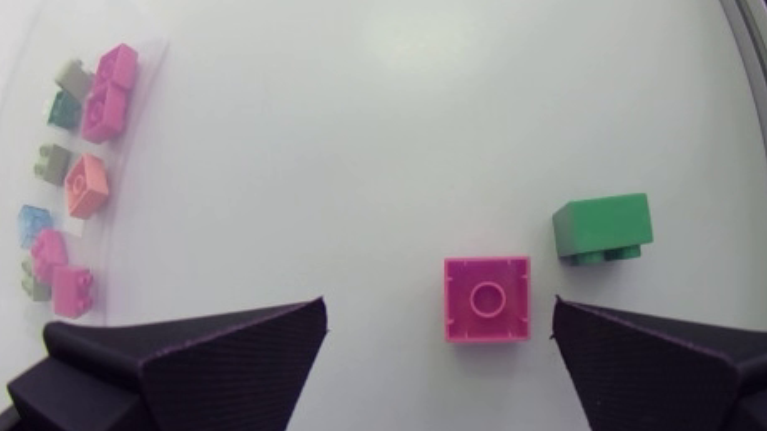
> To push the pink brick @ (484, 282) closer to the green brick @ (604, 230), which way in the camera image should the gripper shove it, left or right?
right
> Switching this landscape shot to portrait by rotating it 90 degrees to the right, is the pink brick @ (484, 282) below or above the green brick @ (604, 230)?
above
